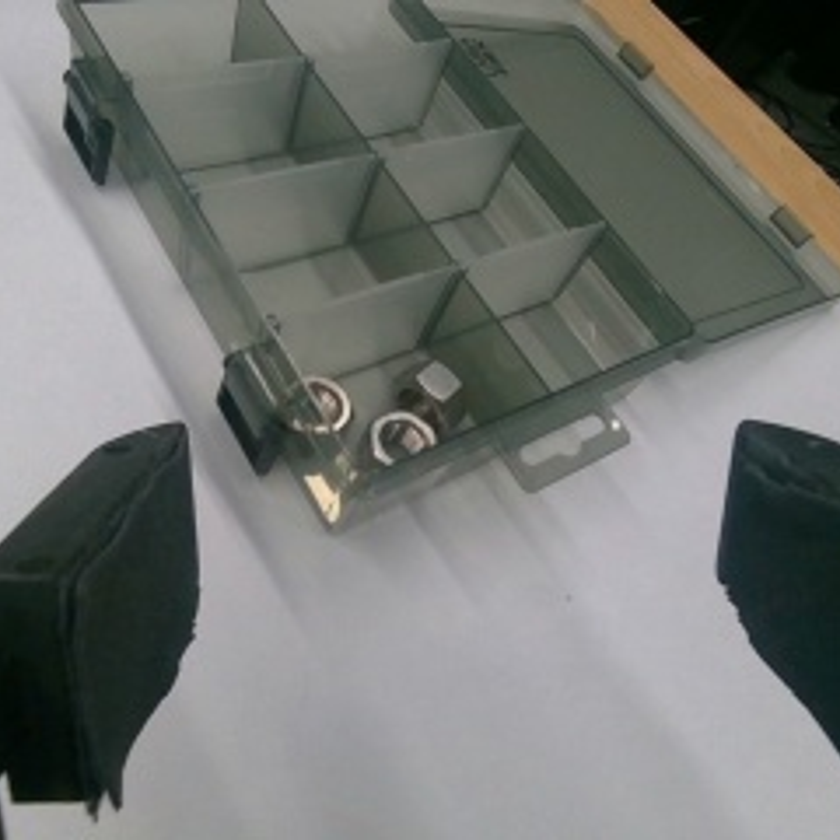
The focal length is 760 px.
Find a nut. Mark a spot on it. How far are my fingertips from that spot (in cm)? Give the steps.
Where the fingertips would meet: pixel (451, 464), depth ≈ 11.2 cm
Nut: pixel (432, 393), depth ≈ 22.9 cm
Ahead = object depth − fingertip depth = 22.9 − 11.2 = 11.7 cm
Right of the fingertips ≈ 0.4 cm
Down from the fingertips ≈ -1.4 cm
Straight-line distance = √(ahead² + right² + down²) = √(11.7² + 0.4² + (-1.4)²) = 11.8 cm
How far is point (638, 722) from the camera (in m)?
0.218
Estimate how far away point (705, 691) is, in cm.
22.9
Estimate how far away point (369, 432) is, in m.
0.231
